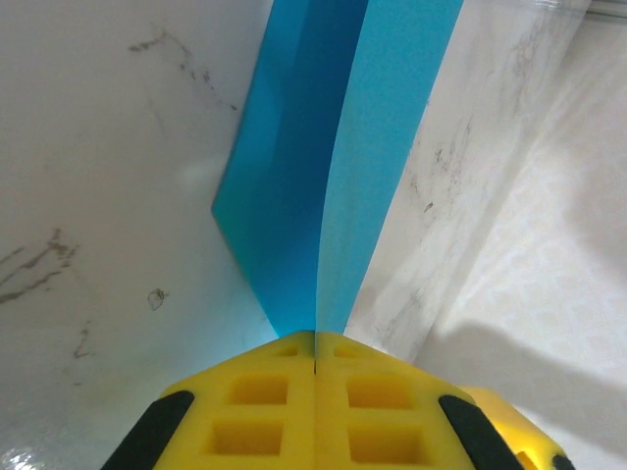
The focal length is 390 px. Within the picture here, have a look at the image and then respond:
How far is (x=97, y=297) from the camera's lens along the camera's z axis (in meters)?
0.067

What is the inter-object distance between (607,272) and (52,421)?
28.04 inches

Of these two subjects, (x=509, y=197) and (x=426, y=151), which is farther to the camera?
(x=509, y=197)

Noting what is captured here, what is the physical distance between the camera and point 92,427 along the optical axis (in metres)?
0.079

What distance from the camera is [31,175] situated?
50mm

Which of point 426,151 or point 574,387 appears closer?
point 426,151

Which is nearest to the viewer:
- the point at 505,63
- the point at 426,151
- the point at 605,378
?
the point at 426,151

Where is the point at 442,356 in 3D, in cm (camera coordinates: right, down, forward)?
(23.3, 22.0, 69.5)

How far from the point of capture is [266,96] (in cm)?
7.8

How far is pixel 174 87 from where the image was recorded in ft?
0.202

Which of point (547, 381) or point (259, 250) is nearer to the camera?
point (259, 250)

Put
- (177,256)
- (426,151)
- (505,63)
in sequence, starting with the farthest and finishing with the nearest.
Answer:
(505,63), (426,151), (177,256)

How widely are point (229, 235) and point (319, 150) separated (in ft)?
0.103

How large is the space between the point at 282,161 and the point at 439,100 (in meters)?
0.117

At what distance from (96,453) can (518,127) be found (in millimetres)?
534

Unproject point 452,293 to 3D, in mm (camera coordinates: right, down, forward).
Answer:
(250, 106, 688)

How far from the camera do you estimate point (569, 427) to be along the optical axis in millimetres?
597

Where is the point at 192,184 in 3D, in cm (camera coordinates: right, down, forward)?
(-2.3, -1.0, 7.4)

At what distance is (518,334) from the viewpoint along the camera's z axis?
63.6cm

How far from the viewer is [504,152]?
464mm

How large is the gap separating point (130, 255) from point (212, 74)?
35 millimetres

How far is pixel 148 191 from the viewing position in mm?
66

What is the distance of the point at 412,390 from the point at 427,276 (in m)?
0.320
